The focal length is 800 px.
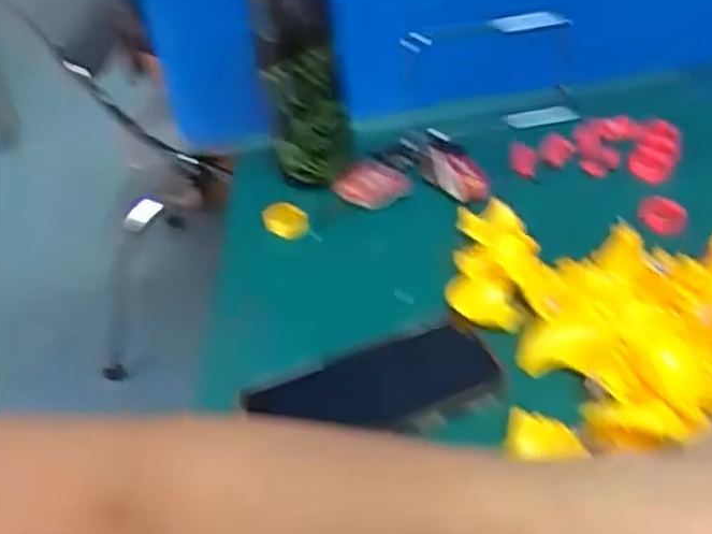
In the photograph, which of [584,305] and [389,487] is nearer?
[389,487]

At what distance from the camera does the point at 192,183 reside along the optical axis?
4.741 ft

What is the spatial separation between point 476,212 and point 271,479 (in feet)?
1.06

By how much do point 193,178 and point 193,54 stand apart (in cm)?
56.3

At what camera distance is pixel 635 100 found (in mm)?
664

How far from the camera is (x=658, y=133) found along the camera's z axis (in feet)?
2.00

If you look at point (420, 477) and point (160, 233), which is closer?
point (420, 477)

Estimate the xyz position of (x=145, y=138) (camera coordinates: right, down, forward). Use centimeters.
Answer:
(-37.1, -22.9, 144.2)

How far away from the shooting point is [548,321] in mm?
473

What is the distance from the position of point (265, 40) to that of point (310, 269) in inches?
10.15

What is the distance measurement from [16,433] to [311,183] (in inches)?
15.53

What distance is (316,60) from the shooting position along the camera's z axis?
23.69 inches

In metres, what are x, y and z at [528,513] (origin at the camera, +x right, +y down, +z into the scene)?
(0.061, 0.087, 0.283)

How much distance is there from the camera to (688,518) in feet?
0.89

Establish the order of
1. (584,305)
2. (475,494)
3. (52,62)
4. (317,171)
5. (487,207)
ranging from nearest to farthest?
(475,494), (584,305), (487,207), (317,171), (52,62)

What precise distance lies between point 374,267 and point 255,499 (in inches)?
17.35

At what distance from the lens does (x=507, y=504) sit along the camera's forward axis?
0.28 metres

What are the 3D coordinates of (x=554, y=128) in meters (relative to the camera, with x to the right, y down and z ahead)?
(0.176, -0.123, 0.699)

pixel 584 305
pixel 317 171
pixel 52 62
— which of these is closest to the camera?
pixel 584 305

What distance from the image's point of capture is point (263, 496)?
30.8cm

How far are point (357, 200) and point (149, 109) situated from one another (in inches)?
33.96

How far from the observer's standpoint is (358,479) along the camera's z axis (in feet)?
1.00
